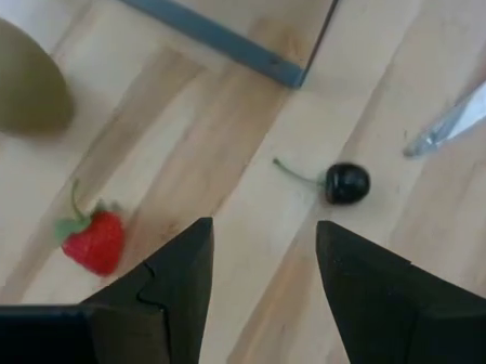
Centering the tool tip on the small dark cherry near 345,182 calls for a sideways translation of 5 cm to the right.
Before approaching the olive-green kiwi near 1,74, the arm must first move 13 cm to the left and 4 cm up.
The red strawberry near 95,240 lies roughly 10 cm from the fingertips.
